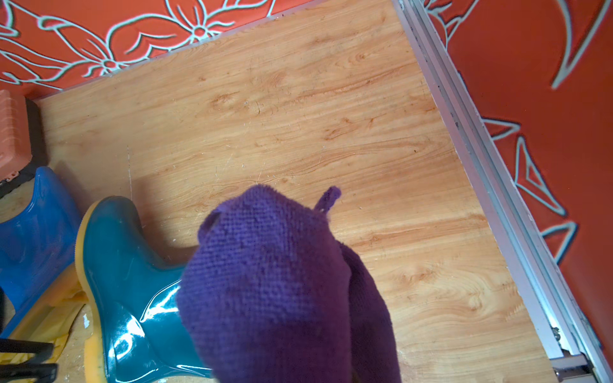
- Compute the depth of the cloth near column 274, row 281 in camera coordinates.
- 2.4 inches
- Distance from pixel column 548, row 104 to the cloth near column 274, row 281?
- 14.9 inches
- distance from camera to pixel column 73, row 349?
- 13.4 inches
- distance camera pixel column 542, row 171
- 11.1 inches
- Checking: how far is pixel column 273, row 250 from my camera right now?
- 2.5 inches
